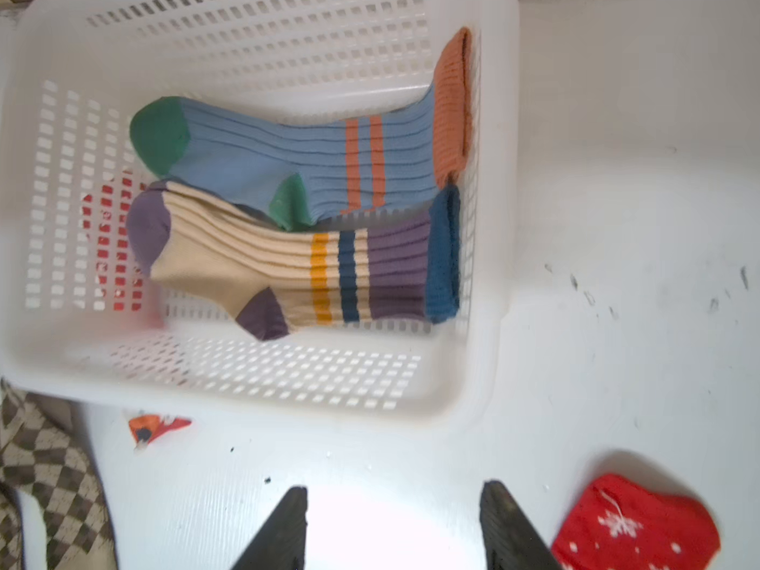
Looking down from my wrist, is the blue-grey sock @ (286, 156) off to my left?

Yes

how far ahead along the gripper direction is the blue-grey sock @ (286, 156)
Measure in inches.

9.8 inches

